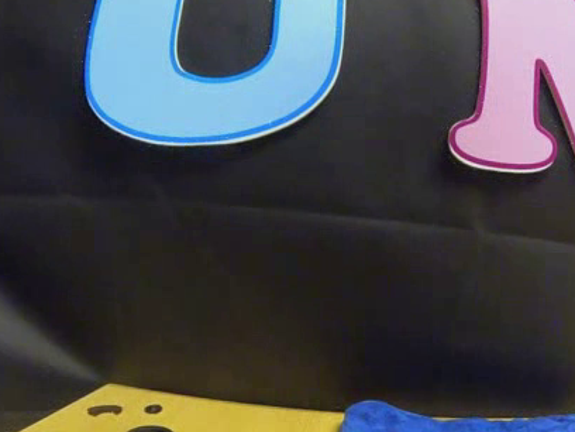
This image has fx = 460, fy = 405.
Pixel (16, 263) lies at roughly 52 centimetres from the camera.
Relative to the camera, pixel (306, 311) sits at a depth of 49 centimetres.
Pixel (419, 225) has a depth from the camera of 44 centimetres.
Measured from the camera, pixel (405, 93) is 43 centimetres away.
